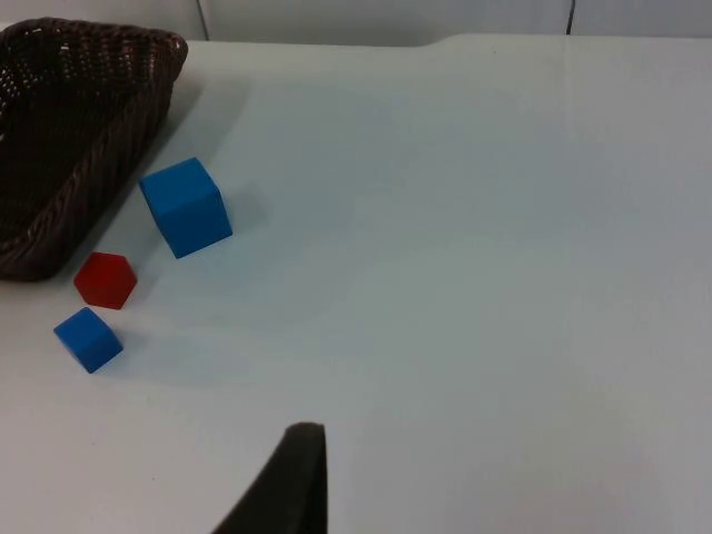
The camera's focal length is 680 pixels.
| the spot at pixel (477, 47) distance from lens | 720 millimetres |
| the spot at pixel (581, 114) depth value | 635 millimetres |
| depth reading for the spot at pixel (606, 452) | 416 millimetres |
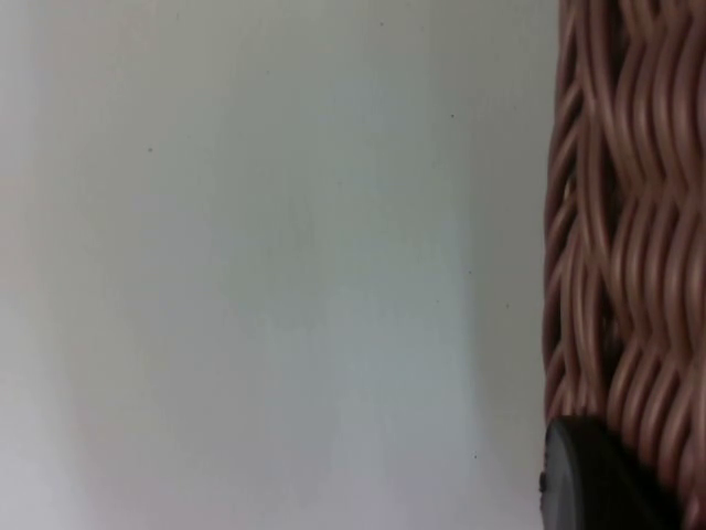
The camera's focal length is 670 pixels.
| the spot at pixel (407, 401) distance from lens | 258 millimetres |
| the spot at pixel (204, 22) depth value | 218 millimetres |
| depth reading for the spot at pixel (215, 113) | 222 millimetres |
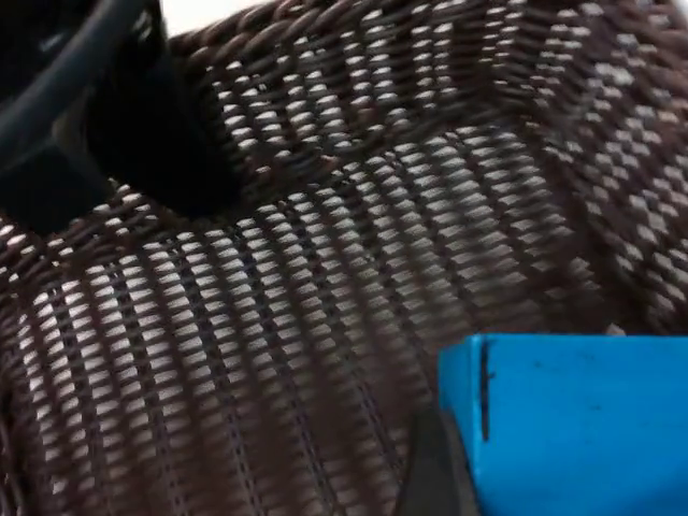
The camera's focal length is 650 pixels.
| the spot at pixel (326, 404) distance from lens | 238 millimetres |
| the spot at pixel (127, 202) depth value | 251 millimetres |
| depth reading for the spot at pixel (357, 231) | 261 millimetres |
